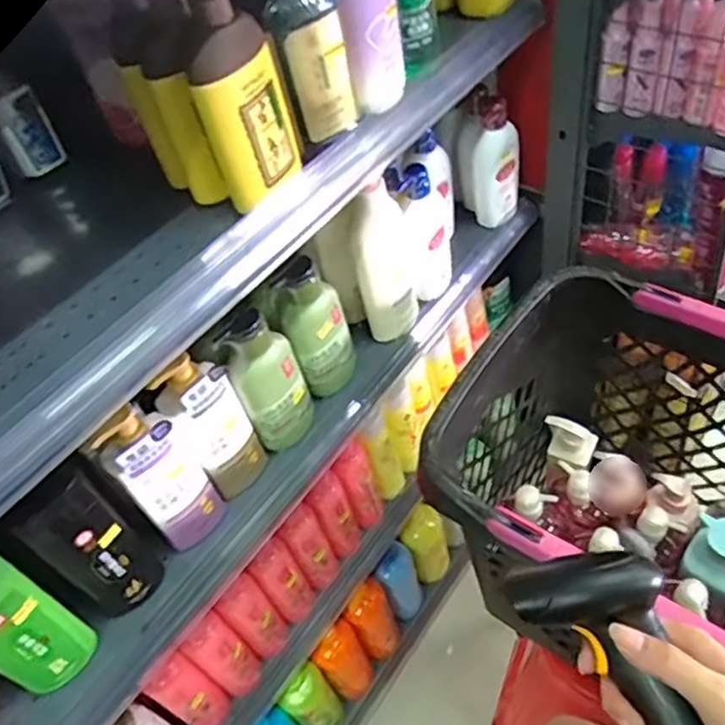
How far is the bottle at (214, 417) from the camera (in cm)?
75.5
